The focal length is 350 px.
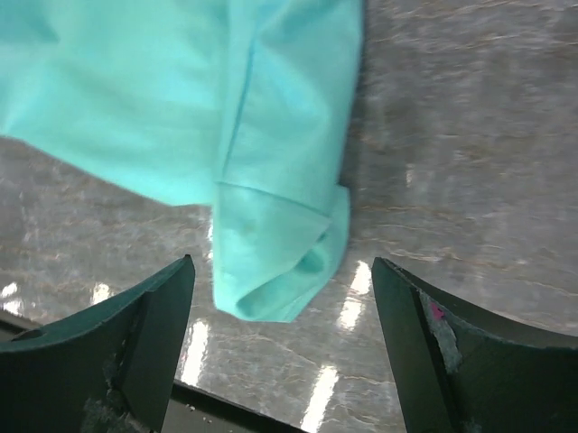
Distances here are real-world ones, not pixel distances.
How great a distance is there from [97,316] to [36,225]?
268 millimetres

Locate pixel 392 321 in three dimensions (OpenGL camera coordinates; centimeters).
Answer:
(3.7, -3.6, -12.2)

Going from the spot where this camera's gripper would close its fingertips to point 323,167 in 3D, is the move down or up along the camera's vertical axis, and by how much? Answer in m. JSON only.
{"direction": "up", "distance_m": 0.049}

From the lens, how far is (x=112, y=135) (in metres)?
0.259

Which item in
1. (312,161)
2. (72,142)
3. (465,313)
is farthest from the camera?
(72,142)

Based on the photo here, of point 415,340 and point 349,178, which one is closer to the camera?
point 415,340

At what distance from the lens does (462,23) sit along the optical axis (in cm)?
19.8

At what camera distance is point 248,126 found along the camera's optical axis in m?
0.203

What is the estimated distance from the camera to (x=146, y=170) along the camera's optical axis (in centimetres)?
24.9

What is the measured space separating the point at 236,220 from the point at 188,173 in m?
0.067

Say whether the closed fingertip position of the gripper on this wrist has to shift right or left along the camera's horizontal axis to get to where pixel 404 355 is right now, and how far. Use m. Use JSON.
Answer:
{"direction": "right", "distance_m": 0.039}

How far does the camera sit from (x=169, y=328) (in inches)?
4.60

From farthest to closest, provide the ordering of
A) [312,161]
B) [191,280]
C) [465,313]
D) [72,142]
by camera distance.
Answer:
[72,142] → [312,161] → [191,280] → [465,313]

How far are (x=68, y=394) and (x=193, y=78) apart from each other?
210 mm

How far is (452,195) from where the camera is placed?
0.733 feet

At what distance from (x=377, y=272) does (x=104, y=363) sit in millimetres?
101

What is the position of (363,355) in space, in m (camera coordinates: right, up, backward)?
(0.057, -0.105, -0.266)

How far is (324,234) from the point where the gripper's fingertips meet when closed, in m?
0.073

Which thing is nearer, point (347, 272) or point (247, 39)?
point (247, 39)

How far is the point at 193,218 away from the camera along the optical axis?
265 millimetres

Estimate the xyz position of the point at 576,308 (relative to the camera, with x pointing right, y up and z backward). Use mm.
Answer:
(187, -59, -226)

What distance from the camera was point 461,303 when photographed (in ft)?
0.310

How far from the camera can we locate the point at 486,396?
6.6 centimetres

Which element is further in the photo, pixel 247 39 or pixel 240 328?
pixel 240 328

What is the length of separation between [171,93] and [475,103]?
0.194m

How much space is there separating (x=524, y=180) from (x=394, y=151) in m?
0.080

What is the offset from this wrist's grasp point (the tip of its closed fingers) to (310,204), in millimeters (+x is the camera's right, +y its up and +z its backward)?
(15, 28, -52)
